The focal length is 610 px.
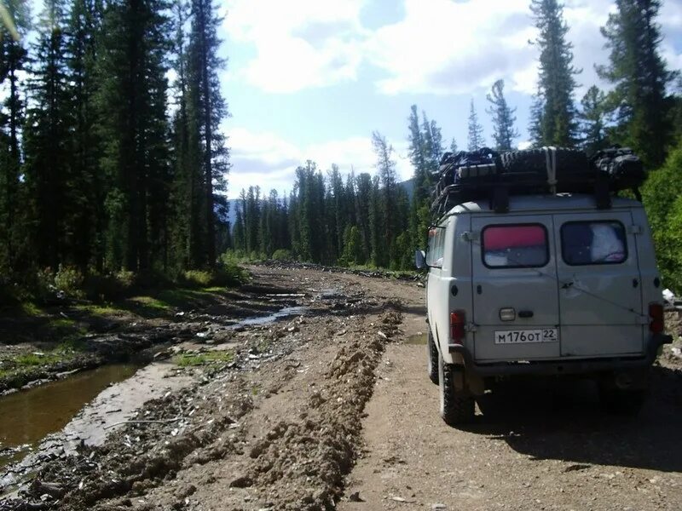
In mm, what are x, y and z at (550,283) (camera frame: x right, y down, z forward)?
(2243, 297, 6512)

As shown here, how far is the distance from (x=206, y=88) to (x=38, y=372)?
29860mm

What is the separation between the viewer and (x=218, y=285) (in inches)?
1364

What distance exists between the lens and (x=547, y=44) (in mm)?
49875

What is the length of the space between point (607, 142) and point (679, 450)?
42675 millimetres

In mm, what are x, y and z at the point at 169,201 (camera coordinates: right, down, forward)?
(-11691, -3684, 41344)

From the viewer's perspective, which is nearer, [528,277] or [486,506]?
[486,506]

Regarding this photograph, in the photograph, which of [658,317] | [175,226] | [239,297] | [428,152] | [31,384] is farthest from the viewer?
[428,152]

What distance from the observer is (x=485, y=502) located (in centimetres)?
497

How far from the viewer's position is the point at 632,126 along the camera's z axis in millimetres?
35062

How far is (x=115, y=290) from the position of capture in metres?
24.2

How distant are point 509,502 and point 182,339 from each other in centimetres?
1434

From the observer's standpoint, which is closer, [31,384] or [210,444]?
[210,444]

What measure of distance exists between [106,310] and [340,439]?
54.4 feet

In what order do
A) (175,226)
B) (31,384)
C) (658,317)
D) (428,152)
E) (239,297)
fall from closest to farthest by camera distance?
(658,317)
(31,384)
(239,297)
(175,226)
(428,152)

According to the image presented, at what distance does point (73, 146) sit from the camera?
1188 inches

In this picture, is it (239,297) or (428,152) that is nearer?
(239,297)

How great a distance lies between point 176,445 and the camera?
7.16 metres

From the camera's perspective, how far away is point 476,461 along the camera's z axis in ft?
19.7

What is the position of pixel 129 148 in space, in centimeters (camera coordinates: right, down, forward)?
(-1024, -517, 2936)

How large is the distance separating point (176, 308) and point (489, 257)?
19361 mm

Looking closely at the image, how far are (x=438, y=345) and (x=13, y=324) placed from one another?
44.9 ft

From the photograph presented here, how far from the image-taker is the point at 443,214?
27.4 ft
